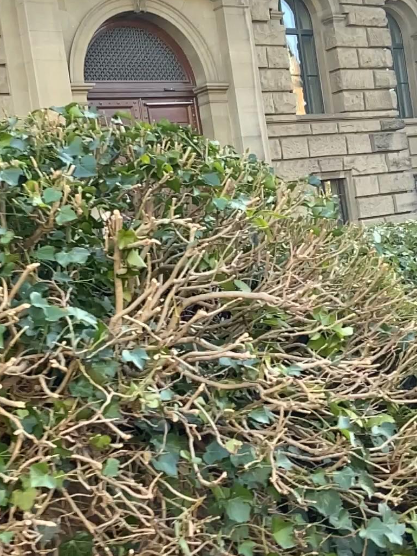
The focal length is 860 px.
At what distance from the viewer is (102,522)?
1.78 metres

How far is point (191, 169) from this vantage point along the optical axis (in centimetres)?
251

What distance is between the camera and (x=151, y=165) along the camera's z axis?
2416 mm

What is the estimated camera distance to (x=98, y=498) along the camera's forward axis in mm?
1822

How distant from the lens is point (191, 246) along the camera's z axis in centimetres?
217

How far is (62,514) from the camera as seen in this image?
176 cm

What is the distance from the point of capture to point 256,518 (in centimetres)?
198
